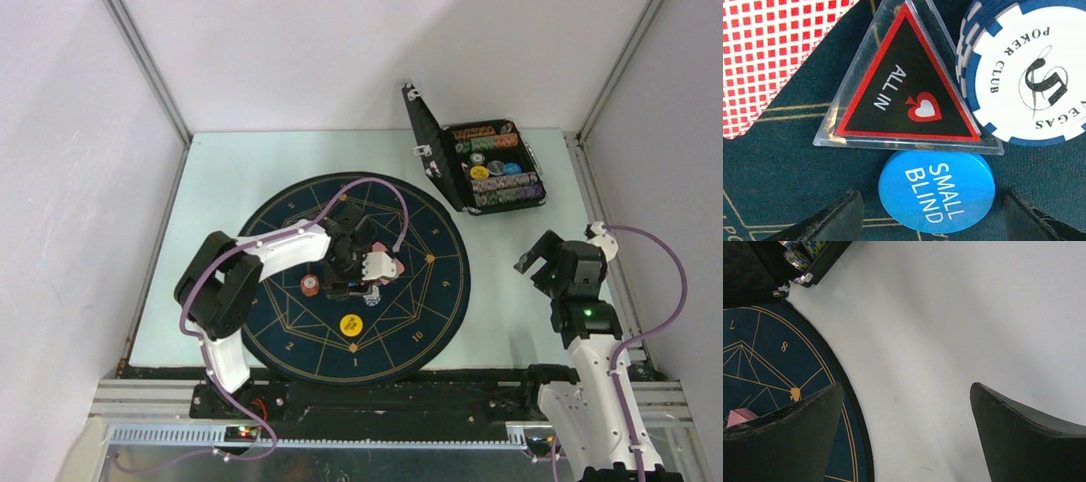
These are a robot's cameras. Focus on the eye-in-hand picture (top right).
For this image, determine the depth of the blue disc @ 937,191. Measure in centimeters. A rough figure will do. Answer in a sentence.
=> The distance between the lens and the blue disc @ 937,191 is 14 cm.
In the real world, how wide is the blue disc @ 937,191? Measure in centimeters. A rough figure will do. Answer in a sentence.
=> The blue disc @ 937,191 measures 5 cm across.
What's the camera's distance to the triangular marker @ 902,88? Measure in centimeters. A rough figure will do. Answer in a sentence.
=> The camera is separated from the triangular marker @ 902,88 by 11 cm.
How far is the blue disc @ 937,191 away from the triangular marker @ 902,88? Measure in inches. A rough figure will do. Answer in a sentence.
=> From the blue disc @ 937,191 to the triangular marker @ 902,88 it is 2 in.
